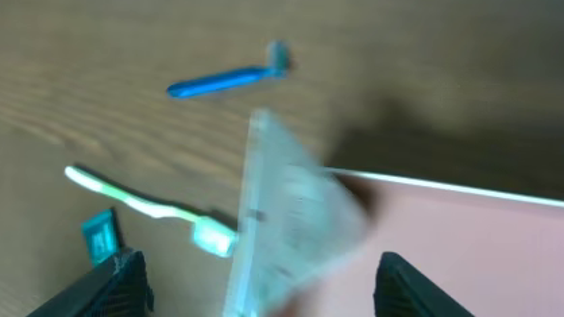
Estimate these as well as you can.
So how far away from us is the surface at (x=534, y=53) in this picture (inches)? Roughly is fine.
Answer: 13 inches
What's the depth to the surface at (x=126, y=169) (inches)? Roughly is fine.
Answer: 16 inches
depth of the surface at (x=266, y=95)
[inches] Roughly is fine.
Answer: 15 inches
At what distance from the camera does the surface at (x=246, y=77) appear (inches)? Roughly is fine.
Answer: 15 inches
